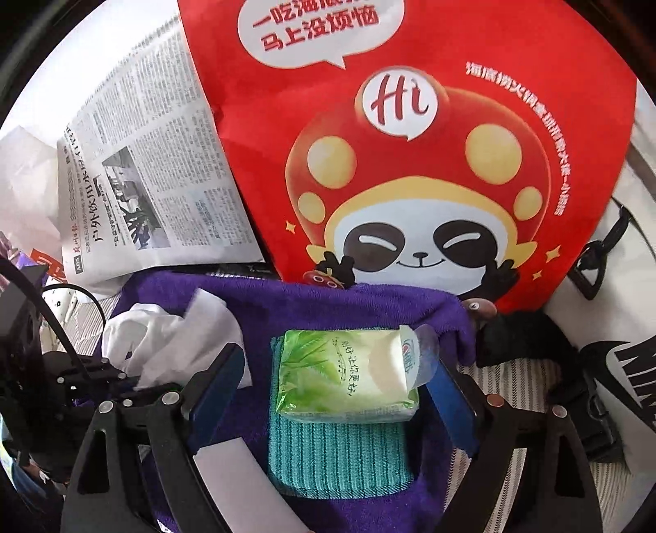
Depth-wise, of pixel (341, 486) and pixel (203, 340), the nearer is pixel (341, 486).
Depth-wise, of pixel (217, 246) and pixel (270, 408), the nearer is pixel (270, 408).
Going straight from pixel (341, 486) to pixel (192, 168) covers 8.6 inches.
